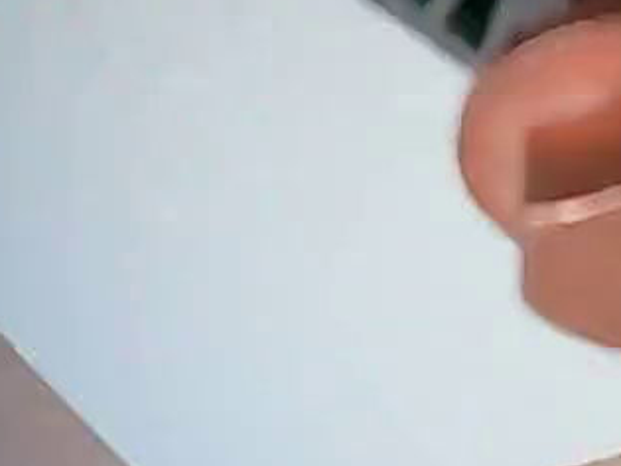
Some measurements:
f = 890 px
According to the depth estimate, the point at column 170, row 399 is 27.5 centimetres from the camera.
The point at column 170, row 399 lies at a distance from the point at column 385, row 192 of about 9.5 centimetres.
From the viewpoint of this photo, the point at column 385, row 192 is 23.8 centimetres away.
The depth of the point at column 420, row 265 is 24.5 centimetres.
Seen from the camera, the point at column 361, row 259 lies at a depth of 24.8 centimetres.
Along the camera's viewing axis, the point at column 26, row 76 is 24.8 centimetres out.
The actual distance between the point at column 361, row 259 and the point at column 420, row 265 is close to 1.7 centimetres.
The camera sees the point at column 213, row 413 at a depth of 27.4 centimetres.
